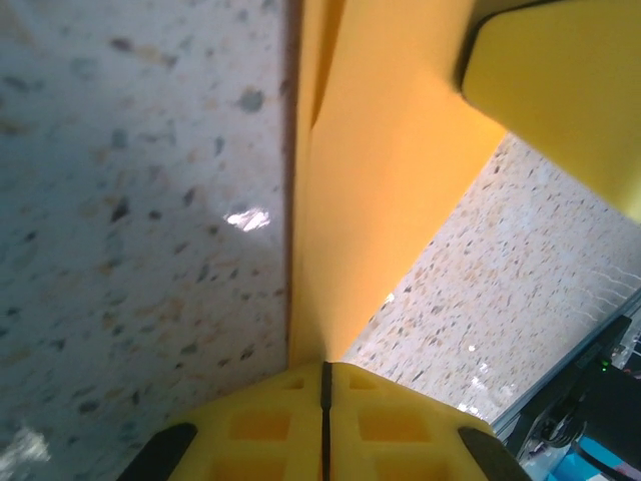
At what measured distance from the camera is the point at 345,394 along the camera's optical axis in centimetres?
7.3

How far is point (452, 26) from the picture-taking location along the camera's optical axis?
0.071 m

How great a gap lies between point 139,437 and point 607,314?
387mm

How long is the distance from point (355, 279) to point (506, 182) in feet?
0.194

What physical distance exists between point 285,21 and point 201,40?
0.012 meters

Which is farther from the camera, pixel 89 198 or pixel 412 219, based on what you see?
pixel 412 219

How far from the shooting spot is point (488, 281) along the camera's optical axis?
5.32 inches

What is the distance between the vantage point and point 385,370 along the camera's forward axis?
116 mm

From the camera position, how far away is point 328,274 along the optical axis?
0.262ft

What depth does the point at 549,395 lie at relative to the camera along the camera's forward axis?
0.943 feet

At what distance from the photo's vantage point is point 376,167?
7.5 cm

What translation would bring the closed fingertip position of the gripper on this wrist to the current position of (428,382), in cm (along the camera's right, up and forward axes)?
(3.8, -1.7, 4.8)

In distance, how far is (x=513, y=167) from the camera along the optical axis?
4.38 inches

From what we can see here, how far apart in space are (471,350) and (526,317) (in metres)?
0.048

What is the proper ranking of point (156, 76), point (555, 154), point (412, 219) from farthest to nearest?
point (412, 219) > point (555, 154) > point (156, 76)

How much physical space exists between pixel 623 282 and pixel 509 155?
0.289 metres

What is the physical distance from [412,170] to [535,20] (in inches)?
1.29

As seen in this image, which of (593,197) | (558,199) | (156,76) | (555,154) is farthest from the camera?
(593,197)

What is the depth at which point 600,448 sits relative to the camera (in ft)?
1.089

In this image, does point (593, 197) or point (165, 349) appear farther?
point (593, 197)

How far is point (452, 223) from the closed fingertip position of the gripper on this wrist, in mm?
52

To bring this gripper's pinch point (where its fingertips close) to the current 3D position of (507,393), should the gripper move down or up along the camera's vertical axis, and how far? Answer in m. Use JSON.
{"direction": "down", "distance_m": 0.056}

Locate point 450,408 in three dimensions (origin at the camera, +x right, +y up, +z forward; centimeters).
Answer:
(2.3, -3.0, 6.8)

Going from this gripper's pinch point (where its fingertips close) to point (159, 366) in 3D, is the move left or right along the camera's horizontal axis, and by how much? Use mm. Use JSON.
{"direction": "left", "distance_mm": 28}

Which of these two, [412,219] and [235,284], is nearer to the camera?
[235,284]

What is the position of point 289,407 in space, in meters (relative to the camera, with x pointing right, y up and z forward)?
(-0.005, -0.030, 0.069)

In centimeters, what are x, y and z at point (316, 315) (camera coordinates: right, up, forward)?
(-0.1, -1.6, 8.3)
